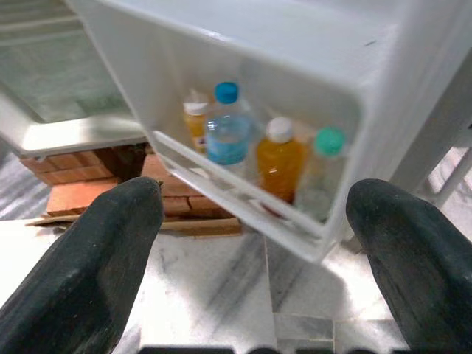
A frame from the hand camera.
What's the white cap at (x=279, y=130)'s width?
Approximately 3.1 centimeters.
Which of these two is further from the camera: the white cap at (x=279, y=130), the blue label?
The more distant is the blue label.
From where this photo was taken, how far away is the green cap at (x=330, y=141)?
Somewhere near 32.4 centimeters.
